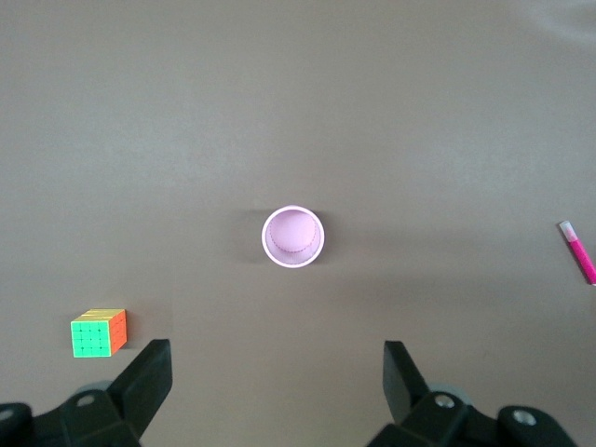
fingertips to the pink cup @ (292,237), forward component along the gripper's pointing direction only?
About 17.6 in.
Vertically, in the tool's frame, how far is it from the tool tip's line to the pink cup @ (292,237)?
0.3 in up.
